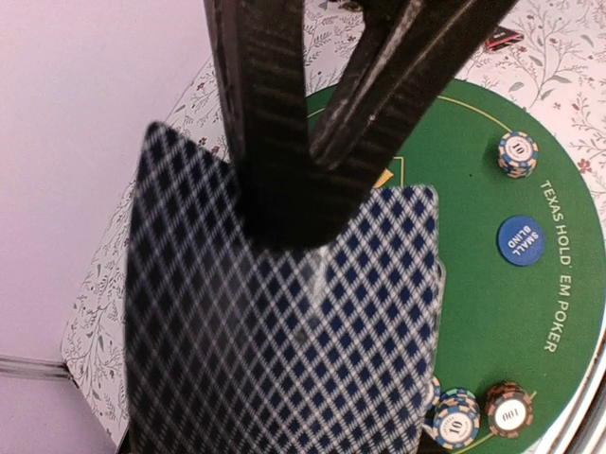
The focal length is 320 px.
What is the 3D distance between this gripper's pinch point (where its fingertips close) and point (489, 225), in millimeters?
259

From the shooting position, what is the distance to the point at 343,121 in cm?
5.6

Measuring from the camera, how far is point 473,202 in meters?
0.29

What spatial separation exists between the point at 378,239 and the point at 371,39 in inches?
1.91

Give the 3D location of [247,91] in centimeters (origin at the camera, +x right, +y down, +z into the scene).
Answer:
(-0.8, -1.9, 4.3)

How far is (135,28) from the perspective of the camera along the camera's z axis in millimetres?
435

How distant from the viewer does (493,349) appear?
237 millimetres

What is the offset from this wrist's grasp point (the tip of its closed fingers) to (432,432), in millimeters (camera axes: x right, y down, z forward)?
(116, 133, 134)

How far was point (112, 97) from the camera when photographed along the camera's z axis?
0.46 m

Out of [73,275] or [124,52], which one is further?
[73,275]

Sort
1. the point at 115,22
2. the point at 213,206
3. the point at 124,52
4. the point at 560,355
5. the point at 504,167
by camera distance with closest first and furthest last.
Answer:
the point at 213,206 < the point at 560,355 < the point at 504,167 < the point at 115,22 < the point at 124,52

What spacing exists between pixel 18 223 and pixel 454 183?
627 mm

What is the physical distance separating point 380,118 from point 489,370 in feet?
0.92

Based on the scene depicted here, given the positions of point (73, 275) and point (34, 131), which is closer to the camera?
point (34, 131)

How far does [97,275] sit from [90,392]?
214 millimetres

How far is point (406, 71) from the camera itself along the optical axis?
0.157 feet

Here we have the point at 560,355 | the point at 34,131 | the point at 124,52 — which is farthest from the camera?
the point at 124,52

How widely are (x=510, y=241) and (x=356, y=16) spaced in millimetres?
415

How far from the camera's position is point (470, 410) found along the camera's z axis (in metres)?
0.21

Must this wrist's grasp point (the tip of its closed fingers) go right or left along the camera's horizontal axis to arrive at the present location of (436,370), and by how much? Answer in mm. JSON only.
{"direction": "right", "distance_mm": 121}

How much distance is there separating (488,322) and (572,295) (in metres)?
0.09

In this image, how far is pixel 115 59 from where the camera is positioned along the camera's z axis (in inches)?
16.99

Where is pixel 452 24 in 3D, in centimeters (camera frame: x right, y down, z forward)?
(2.6, -3.4, 4.4)

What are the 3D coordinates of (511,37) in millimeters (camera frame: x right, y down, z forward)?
(281, -248, 317)

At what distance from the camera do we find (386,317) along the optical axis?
1.89 inches

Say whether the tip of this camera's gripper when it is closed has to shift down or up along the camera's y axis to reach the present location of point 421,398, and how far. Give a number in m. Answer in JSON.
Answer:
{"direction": "up", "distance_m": 0.023}

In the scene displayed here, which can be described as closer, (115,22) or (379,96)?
(379,96)
